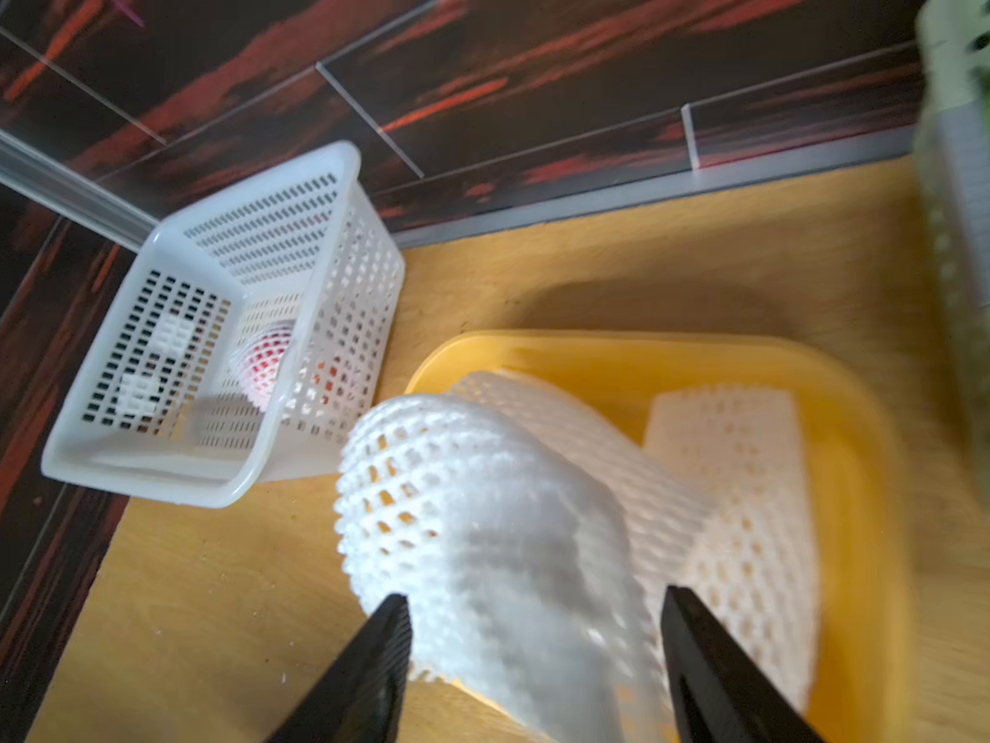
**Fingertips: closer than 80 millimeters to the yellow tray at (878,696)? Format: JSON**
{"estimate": false}

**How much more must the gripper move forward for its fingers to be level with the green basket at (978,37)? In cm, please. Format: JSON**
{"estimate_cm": 17.5}

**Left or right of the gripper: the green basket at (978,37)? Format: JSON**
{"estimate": "right"}

